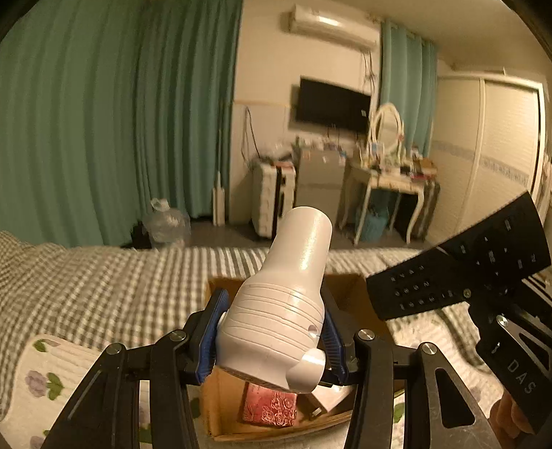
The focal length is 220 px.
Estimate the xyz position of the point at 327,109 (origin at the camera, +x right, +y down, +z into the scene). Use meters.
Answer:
(0.462, -1.032, 1.765)

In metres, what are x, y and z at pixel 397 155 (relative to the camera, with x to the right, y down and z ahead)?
(1.252, -0.725, 1.981)

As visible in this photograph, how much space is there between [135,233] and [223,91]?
1456mm

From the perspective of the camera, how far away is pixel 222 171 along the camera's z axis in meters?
1.968

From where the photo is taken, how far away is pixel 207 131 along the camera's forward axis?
1799 mm

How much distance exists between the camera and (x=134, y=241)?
158.7 cm

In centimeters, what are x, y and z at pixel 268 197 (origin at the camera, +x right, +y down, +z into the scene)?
(-5.3, -20.5, 166.5)

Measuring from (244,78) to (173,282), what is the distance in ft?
6.122

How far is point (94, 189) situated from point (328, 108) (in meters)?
1.942

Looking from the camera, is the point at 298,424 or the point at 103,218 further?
the point at 103,218

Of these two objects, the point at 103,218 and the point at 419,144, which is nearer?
the point at 103,218

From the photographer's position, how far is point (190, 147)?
1802mm

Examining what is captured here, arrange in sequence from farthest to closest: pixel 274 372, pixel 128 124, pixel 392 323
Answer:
pixel 128 124
pixel 392 323
pixel 274 372

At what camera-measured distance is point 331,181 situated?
1744mm

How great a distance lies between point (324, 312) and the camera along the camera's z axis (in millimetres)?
82

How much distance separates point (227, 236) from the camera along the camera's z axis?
6.339 ft

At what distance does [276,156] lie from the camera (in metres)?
1.606

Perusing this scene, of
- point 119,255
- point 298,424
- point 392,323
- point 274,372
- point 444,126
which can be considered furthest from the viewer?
point 444,126

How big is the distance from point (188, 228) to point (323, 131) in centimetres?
144.2

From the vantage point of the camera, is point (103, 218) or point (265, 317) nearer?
point (265, 317)

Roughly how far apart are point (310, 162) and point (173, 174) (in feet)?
4.074

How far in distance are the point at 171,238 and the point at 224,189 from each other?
0.795m

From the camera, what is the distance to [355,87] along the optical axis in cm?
175.2
